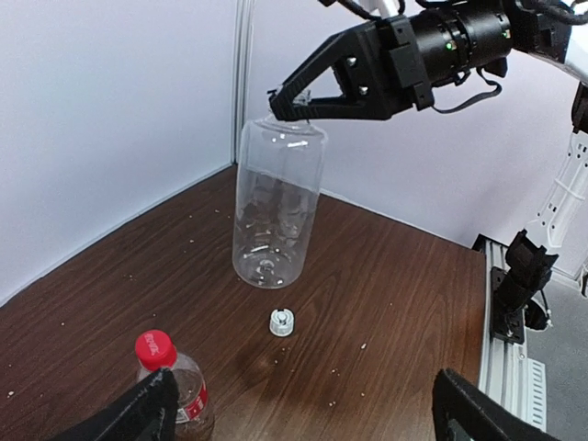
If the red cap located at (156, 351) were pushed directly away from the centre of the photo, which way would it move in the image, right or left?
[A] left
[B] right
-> [A]
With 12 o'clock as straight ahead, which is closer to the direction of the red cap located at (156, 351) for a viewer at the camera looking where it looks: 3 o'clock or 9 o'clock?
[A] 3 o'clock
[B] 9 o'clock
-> [B]
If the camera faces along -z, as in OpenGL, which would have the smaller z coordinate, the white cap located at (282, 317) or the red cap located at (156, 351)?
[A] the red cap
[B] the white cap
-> [B]
